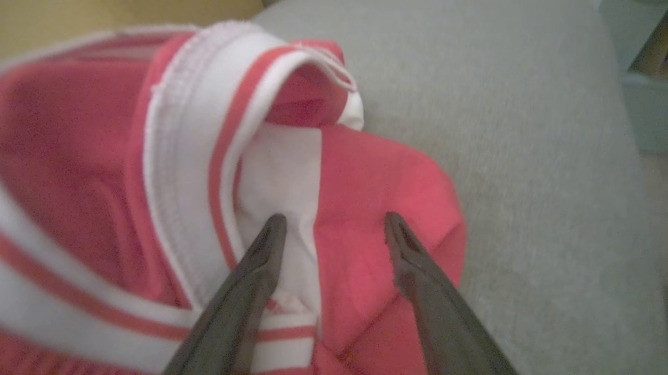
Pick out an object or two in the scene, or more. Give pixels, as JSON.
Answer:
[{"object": "thick striped band", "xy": [182, 155]}]

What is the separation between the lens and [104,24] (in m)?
0.362

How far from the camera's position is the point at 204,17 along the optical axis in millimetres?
452

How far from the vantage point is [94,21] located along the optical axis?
35.9cm
